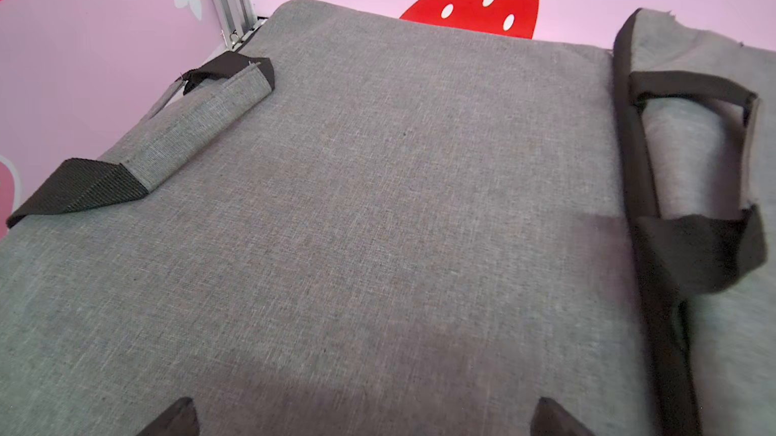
(1) Camera view: the black strap at (86,184) left or right of the gripper? Use a full sentence.
Solution: Compared with the jaws, the black strap at (86,184) is off to the left.
(2) Would moving the gripper 6 cm in its pointing direction leave it still before the black strap at (86,184)? Answer yes or no.
Solution: Yes.
(3) Seen from my wrist camera, is the black strap at (86,184) above or below my line, and how far in centimeters? Use a full sentence.
Solution: To bring the jaws onto the black strap at (86,184) vertically in the wrist view, the gripper should travel 2.4 cm up.
